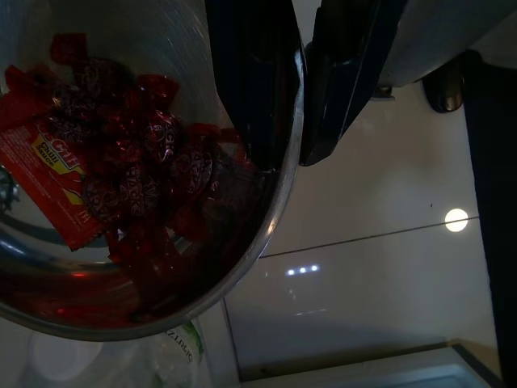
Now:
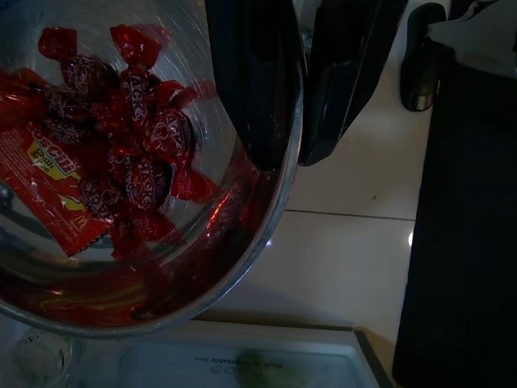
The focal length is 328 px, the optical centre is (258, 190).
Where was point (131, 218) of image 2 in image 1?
moved
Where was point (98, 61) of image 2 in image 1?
moved
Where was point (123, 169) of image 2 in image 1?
moved
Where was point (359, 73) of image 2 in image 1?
on the gripper
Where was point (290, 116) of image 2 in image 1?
on the gripper
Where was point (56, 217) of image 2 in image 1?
moved
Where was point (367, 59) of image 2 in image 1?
on the gripper
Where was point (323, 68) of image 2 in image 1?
on the gripper
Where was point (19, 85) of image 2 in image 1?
moved
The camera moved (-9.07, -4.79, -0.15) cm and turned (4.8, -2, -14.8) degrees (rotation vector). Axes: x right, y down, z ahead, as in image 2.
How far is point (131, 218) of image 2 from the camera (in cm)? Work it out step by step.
Match in image 1: it moved, so can't triangulate
Estimated depth ≈ 14.9 cm
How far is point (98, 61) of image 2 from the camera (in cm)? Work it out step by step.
Match in image 1: it moved, so can't triangulate
Estimated depth ≈ 13.8 cm
